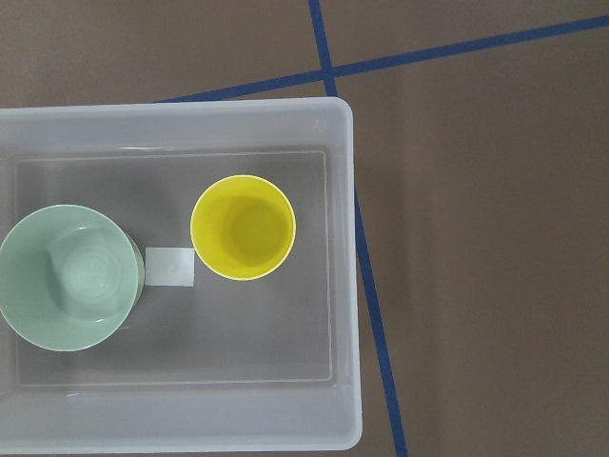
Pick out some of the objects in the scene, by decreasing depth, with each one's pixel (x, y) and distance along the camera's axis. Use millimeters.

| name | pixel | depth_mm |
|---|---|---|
| white paper square | [164, 266] | 402 |
| light green cup | [70, 276] | 399 |
| yellow cup | [243, 227] | 397 |

